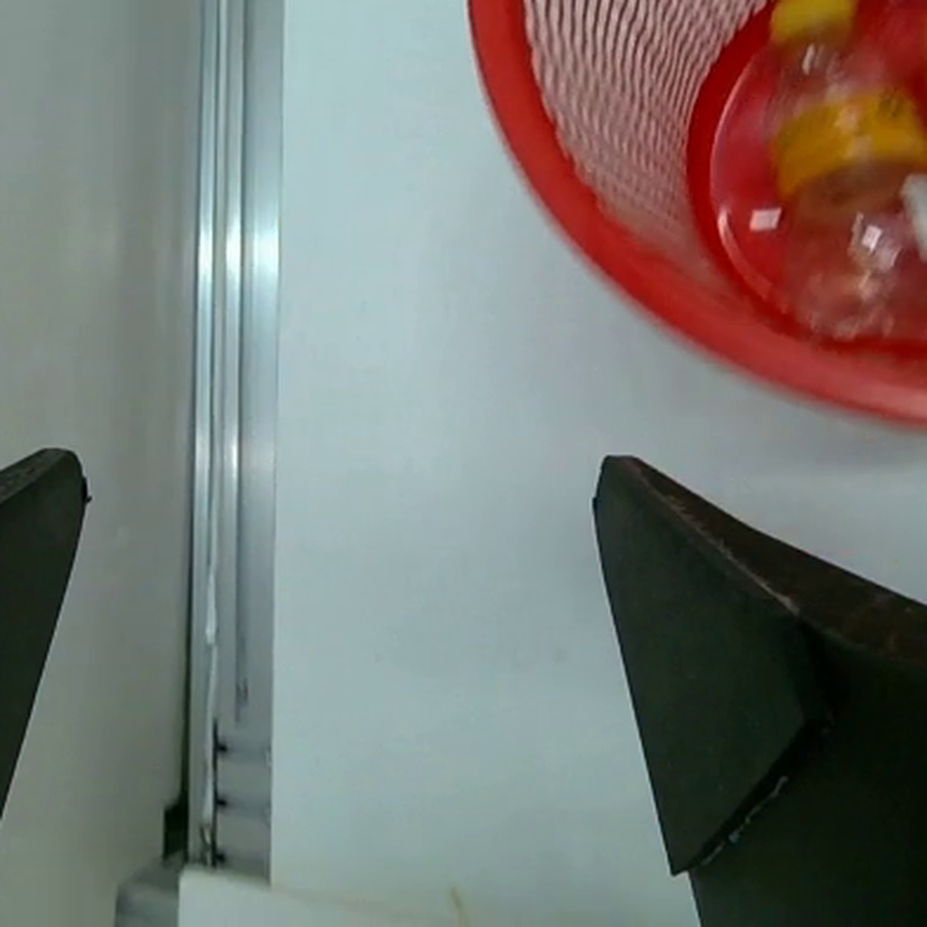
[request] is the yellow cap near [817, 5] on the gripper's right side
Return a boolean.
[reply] true
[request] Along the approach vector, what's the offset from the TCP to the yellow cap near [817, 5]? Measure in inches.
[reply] 10.5 inches
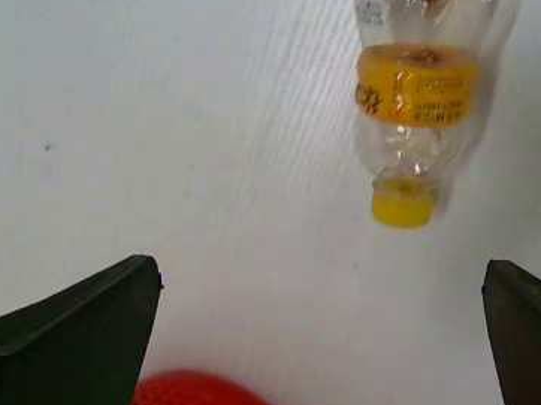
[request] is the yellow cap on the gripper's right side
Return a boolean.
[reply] true
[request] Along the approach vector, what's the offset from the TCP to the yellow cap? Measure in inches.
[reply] 4.3 inches
